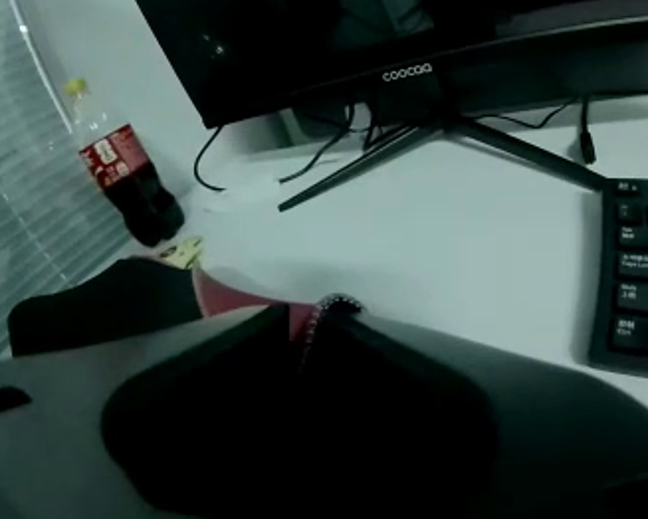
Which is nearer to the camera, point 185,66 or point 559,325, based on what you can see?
point 559,325

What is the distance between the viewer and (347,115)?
14.61 inches

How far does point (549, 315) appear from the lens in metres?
0.140

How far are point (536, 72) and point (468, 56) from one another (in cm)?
12.2

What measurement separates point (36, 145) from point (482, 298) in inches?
23.79

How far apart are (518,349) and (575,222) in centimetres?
9.6

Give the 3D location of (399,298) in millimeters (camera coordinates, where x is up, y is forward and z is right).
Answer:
(-25, 194, 48)

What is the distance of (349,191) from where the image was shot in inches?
12.04

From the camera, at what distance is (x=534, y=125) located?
245 millimetres

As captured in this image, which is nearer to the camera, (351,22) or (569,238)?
(569,238)

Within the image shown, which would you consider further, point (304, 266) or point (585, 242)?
point (304, 266)

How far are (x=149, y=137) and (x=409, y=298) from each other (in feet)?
1.759

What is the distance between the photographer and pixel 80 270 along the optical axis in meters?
0.433

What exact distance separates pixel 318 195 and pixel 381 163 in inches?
3.15

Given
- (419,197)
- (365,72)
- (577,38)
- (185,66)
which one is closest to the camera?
(577,38)

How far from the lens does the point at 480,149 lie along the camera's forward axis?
0.261 meters

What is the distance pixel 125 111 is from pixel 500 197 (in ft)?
1.906

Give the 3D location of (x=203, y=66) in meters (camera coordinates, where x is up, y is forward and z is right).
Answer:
(0.223, 0.287, -0.146)

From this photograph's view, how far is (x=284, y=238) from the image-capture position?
0.293 metres

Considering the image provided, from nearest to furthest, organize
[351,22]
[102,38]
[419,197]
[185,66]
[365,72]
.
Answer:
[351,22], [365,72], [419,197], [185,66], [102,38]

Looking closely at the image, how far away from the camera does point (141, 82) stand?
1.437 ft

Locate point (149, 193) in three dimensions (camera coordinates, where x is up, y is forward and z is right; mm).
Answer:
(77, 351, -229)

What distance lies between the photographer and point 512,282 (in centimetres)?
16.4
